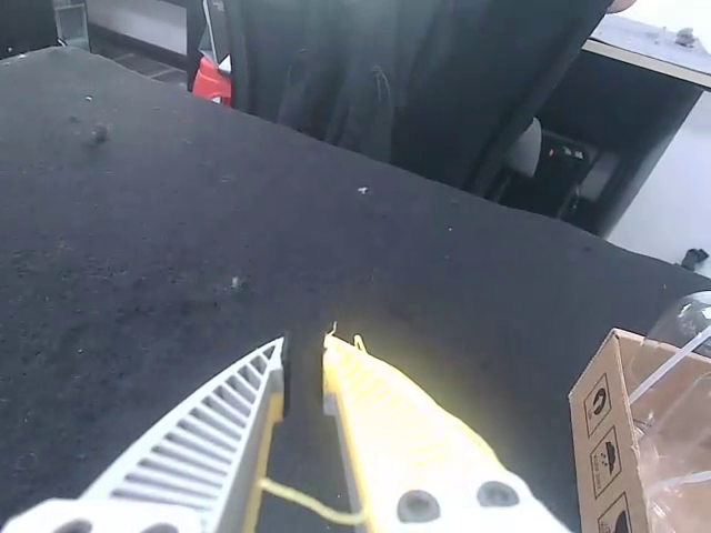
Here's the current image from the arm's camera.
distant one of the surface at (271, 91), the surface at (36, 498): the surface at (271, 91)
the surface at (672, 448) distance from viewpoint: 0.276 metres
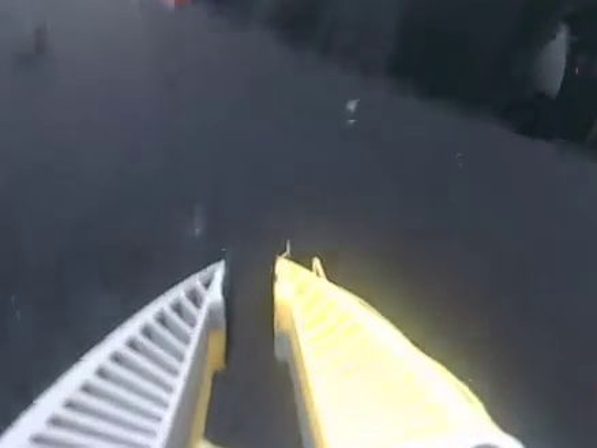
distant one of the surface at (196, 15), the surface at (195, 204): the surface at (196, 15)
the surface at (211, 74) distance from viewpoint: 0.498 metres
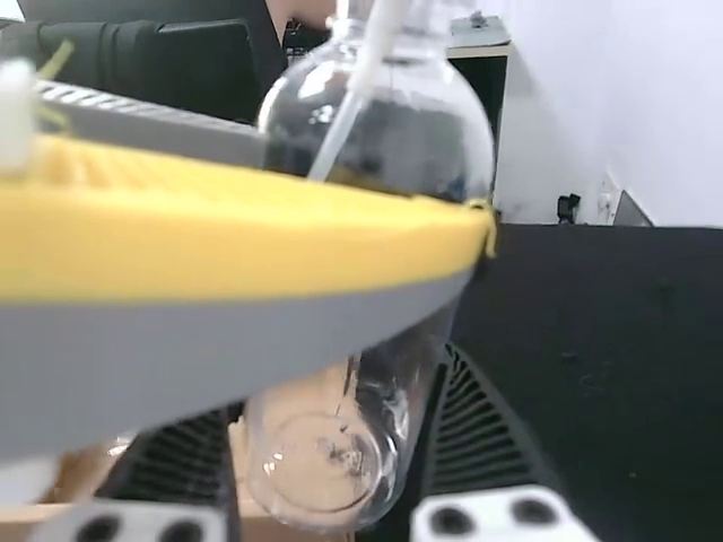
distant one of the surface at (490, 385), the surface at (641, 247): the surface at (641, 247)
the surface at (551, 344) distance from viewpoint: 0.309 metres
